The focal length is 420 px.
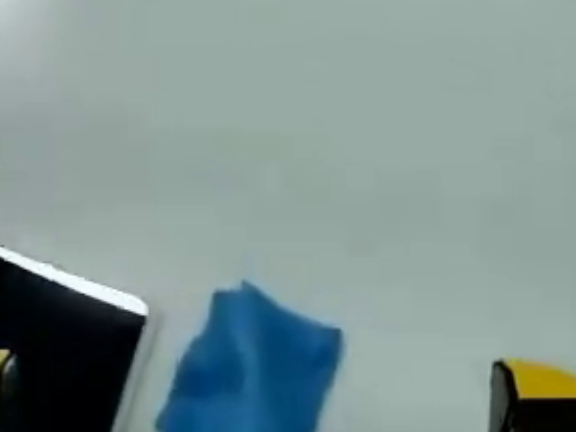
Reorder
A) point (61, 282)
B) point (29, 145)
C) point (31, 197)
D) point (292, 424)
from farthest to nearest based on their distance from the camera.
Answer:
point (29, 145)
point (31, 197)
point (61, 282)
point (292, 424)

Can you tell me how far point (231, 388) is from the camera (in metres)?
0.234

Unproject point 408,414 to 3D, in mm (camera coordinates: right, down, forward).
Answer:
(74, 119, 226)

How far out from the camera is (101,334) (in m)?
0.256

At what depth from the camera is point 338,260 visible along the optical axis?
0.277 m

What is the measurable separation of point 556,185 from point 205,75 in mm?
322

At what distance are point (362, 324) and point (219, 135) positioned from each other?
18.4 centimetres

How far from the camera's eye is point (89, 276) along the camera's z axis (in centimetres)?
28.1

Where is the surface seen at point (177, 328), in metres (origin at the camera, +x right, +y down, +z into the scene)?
(-0.069, 0.074, 0.261)

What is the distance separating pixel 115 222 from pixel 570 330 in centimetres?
34.2

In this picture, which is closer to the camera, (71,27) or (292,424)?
(292,424)

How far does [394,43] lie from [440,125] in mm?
106

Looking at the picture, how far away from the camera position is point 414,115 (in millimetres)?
329

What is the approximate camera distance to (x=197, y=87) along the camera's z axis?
36.4 cm

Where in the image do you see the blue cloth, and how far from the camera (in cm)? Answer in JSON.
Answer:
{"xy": [251, 386], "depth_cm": 22.5}

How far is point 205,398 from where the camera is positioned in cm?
23.4

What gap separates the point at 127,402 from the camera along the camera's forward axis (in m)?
0.235

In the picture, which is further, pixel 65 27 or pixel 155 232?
pixel 65 27

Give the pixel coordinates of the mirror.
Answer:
(23, 354)
